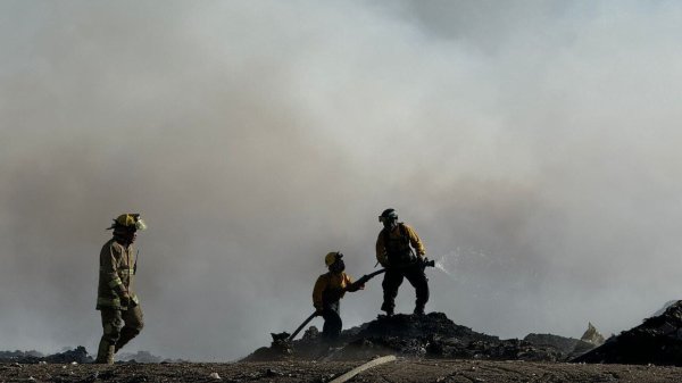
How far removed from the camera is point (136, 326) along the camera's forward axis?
45.6ft

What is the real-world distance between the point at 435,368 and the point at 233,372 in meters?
2.73

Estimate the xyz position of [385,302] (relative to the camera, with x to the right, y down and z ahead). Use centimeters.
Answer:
(119, 294, 2245)

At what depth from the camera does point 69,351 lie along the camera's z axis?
2852cm

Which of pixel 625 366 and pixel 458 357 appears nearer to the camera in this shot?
pixel 625 366

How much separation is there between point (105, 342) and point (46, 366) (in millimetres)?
1053

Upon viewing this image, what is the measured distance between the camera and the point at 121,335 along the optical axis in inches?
548

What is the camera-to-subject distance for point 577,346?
23.5 metres

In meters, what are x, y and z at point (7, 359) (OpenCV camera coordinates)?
(-11.51, 5.81, 29.36)

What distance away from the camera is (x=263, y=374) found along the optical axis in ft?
36.7

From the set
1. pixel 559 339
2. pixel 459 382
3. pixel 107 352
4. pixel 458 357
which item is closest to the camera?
pixel 459 382

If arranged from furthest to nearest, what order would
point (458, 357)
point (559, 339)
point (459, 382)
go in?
1. point (559, 339)
2. point (458, 357)
3. point (459, 382)

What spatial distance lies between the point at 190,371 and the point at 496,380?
416 centimetres

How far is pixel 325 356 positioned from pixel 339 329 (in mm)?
775

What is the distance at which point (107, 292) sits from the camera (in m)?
13.6

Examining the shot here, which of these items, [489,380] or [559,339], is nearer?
[489,380]

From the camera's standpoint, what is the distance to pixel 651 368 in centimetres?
1170

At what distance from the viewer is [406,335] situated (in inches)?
868

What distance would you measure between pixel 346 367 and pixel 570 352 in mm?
12369

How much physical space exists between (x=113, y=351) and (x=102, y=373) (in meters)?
1.98

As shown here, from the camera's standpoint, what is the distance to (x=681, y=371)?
11289 millimetres

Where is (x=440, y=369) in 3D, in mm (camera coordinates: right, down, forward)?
(1307, 2345, 11180)
